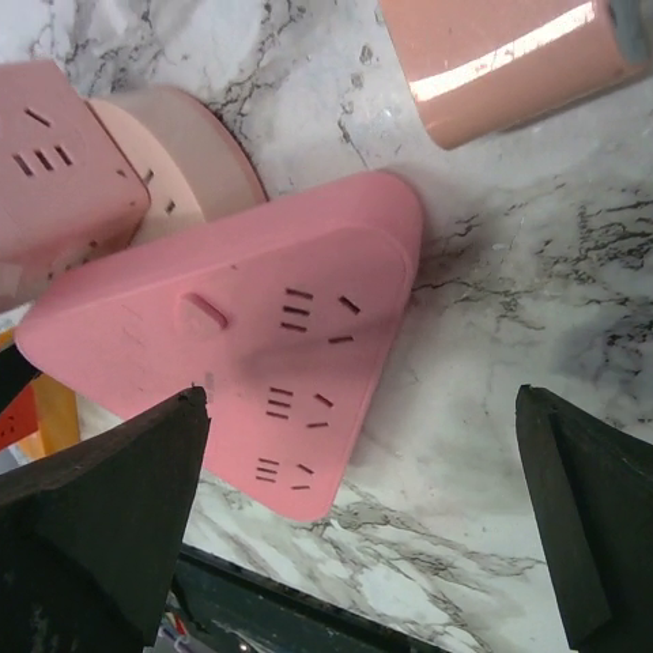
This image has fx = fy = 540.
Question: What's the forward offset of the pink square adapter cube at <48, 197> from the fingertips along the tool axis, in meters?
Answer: 0.057 meters.

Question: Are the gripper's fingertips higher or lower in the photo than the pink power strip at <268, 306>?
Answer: Lower.

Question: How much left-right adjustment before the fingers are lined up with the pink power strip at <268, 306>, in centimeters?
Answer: Left by 2.7 centimeters.

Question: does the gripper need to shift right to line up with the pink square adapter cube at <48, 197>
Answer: No.

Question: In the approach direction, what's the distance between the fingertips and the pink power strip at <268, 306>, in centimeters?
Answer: 1.9 centimeters.

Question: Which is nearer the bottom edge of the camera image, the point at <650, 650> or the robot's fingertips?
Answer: The point at <650, 650>.

